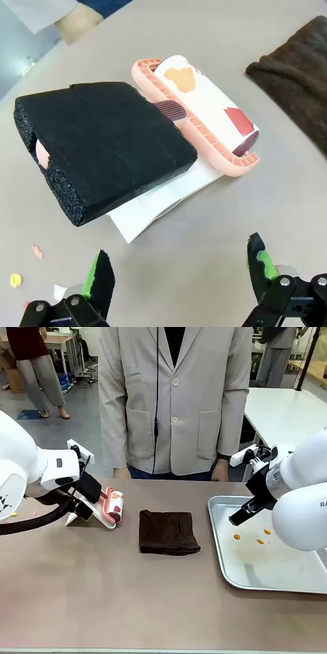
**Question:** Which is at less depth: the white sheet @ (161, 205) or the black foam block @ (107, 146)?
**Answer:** black foam block

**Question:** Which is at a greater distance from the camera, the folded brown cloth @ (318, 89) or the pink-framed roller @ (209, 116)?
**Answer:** folded brown cloth

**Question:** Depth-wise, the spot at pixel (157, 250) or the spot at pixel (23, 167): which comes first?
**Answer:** spot at pixel (157, 250)

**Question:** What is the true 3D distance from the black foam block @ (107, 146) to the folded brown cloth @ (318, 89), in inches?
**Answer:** 9.3

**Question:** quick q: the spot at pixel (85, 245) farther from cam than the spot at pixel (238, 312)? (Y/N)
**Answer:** Y

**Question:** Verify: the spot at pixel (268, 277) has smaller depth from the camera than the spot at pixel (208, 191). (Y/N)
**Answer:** Y

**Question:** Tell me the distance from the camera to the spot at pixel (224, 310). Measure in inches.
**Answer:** 8.3

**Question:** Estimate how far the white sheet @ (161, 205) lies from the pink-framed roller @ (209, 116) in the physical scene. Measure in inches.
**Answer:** 3.1

